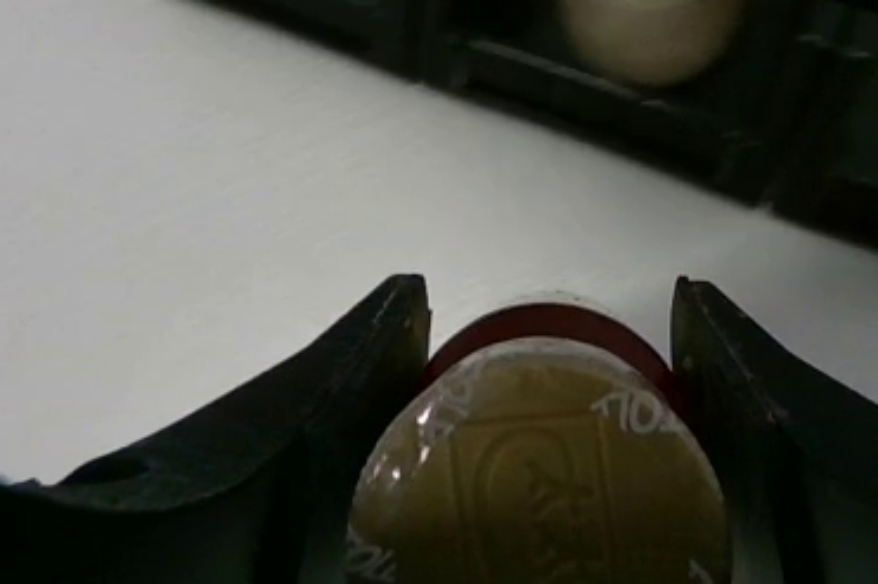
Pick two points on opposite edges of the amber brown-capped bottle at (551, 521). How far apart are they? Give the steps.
Real span ≈ 3.2 cm
Opposite edges: (349, 521), (727, 521)
Span in pixels = 727 - 349 = 378 px
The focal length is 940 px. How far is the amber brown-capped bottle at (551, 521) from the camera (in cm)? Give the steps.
Distance from the camera = focal length * real span / span in pixels = 940 * 3.2 / 378 = 8.0 cm
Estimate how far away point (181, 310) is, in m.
0.330
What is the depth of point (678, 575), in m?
0.075
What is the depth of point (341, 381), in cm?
9.9
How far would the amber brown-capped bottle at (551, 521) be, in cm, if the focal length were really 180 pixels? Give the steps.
Distance from the camera = focal length * real span / span in pixels = 180 * 3.2 / 378 = 1.5 cm
